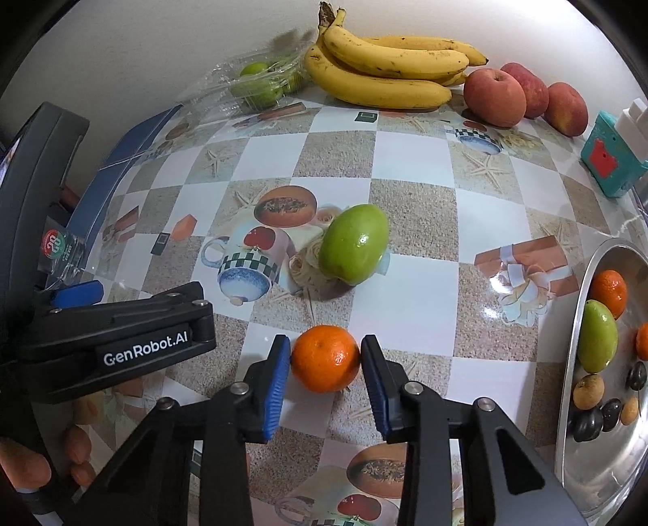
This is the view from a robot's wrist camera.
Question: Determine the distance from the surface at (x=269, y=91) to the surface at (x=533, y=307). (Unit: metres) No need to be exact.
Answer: ~0.34m

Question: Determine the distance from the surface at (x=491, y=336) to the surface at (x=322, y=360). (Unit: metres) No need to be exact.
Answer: ~0.11m

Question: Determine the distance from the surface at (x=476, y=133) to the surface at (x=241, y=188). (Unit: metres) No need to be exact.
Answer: ~0.24m

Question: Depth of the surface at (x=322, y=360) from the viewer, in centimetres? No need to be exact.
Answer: ~11cm

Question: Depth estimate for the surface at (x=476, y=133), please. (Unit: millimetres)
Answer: ~183mm

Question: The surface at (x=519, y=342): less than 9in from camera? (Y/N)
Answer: Y

